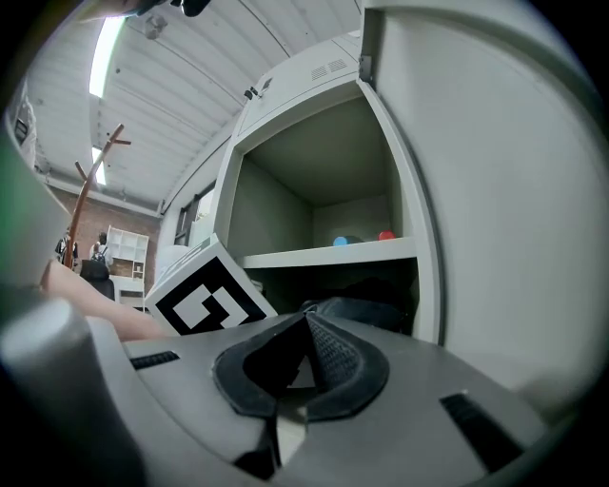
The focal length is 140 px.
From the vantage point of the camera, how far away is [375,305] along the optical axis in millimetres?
160

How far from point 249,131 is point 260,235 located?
0.215m

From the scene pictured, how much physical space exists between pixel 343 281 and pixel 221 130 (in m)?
2.313

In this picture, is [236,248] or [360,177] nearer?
[236,248]

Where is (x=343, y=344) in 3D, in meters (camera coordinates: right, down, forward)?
(0.020, 0.054, 0.064)

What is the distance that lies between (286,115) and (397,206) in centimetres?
26.6

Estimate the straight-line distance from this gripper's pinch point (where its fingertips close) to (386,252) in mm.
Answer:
101

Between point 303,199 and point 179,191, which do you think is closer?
point 303,199

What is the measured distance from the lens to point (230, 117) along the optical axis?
132.0 cm

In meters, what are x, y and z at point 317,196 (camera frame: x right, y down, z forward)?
(0.041, -0.161, 0.496)

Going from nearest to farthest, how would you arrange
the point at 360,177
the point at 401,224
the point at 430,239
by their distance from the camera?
the point at 430,239 < the point at 401,224 < the point at 360,177

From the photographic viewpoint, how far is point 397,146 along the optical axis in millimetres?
88

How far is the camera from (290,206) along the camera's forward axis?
448 millimetres

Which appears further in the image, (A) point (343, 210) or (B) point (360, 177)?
(A) point (343, 210)

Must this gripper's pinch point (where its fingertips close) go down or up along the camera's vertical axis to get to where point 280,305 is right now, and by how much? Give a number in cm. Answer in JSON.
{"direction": "down", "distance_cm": 10.9}

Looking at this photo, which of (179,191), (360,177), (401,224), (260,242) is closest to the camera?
(401,224)

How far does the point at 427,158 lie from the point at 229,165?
0.288 meters

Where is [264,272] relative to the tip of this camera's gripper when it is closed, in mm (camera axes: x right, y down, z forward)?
(-84, 14, 197)

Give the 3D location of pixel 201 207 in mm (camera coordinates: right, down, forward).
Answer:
(-1979, -643, 2334)

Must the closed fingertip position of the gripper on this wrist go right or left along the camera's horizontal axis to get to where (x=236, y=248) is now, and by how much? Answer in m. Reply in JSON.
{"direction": "left", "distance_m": 0.124}

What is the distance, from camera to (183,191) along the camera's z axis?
7.647 ft

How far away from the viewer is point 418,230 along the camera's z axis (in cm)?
7.6

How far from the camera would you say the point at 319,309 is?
0.586ft

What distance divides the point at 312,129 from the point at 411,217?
0.813ft

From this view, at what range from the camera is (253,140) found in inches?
8.96

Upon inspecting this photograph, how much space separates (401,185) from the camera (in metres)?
0.190

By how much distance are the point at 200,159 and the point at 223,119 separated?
773 millimetres
